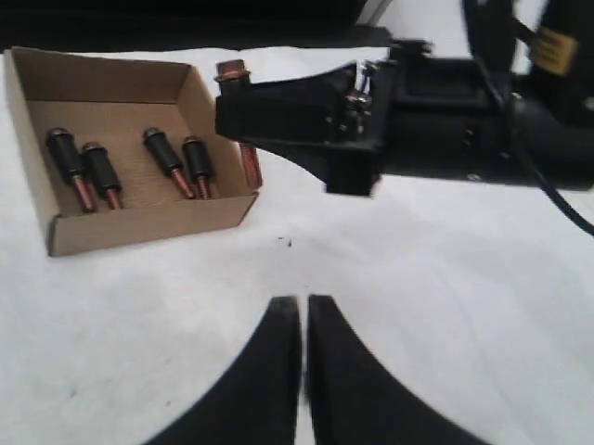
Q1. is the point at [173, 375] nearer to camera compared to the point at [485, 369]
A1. Yes.

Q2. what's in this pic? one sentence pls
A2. A black gripper holds a reddish-brown stick-like item beside an open cardboard box with four black and reddish-brown stick-like items in it, on a white surface.

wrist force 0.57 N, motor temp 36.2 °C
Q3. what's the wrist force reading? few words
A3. 0.57 N

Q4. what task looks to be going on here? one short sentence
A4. The robot seems to be moving small stick-like items into or out of a box.

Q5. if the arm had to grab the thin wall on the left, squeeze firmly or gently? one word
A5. Gently

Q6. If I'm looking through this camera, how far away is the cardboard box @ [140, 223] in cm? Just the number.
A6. 32.2

